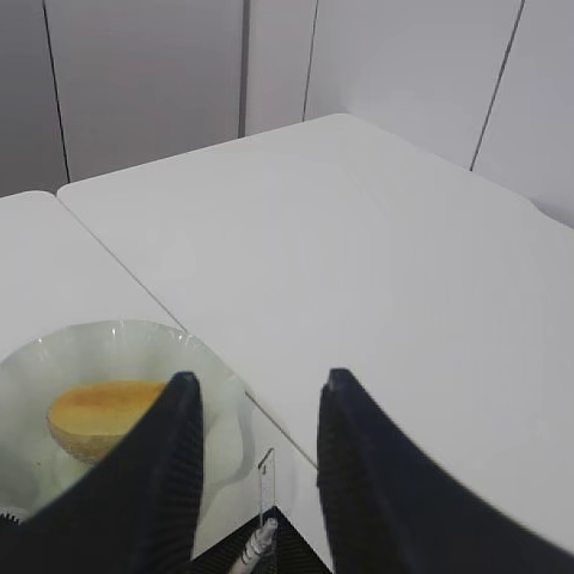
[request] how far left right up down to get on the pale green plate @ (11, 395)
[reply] Left 8 in; down 9 in.
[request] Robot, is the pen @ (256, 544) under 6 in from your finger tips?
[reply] Nope.
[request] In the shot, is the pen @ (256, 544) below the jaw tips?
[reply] Yep.
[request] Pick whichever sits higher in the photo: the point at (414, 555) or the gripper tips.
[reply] The gripper tips.
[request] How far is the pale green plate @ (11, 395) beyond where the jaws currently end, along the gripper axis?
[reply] 12 in.
